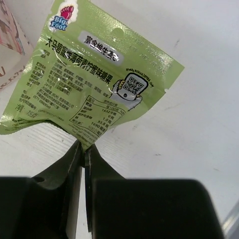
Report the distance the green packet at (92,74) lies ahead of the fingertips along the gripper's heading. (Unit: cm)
0.8 cm
